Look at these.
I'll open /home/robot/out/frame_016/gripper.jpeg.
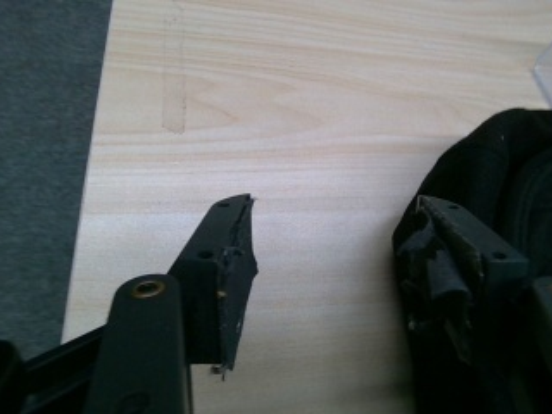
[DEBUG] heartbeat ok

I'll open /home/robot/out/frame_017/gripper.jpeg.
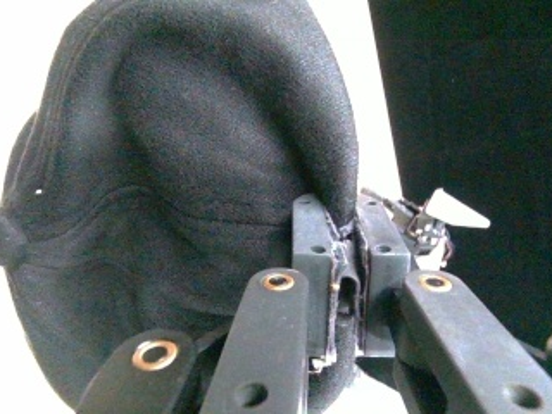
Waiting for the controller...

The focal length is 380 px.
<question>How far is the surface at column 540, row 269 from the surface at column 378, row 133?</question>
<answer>about 90.5 centimeters</answer>
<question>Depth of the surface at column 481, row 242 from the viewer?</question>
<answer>about 130.8 centimeters</answer>
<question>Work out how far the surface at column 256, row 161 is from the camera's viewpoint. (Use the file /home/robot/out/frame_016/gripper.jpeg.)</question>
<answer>about 16.8 centimeters</answer>
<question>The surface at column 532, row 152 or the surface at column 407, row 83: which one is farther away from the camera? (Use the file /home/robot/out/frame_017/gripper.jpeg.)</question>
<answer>the surface at column 407, row 83</answer>
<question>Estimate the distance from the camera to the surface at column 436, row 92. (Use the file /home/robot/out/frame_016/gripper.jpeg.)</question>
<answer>about 20.9 centimeters</answer>
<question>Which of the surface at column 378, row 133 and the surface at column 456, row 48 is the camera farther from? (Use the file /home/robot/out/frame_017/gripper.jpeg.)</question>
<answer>the surface at column 456, row 48</answer>
